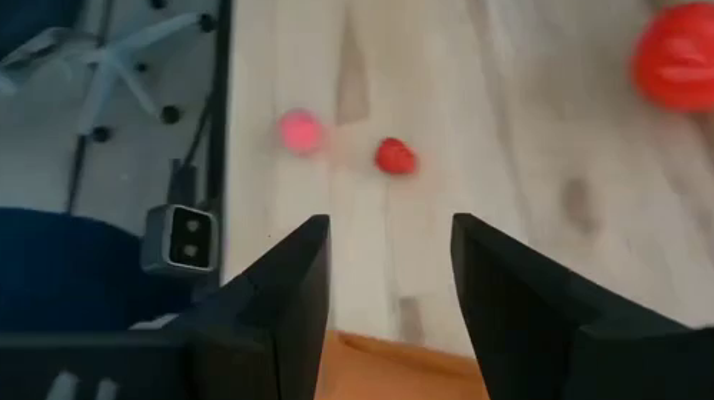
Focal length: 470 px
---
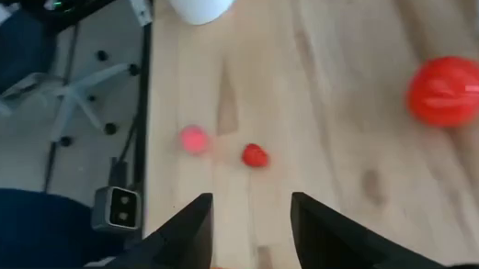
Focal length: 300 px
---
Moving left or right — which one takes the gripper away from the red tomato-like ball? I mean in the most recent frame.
left
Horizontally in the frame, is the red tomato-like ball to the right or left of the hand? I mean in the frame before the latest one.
right
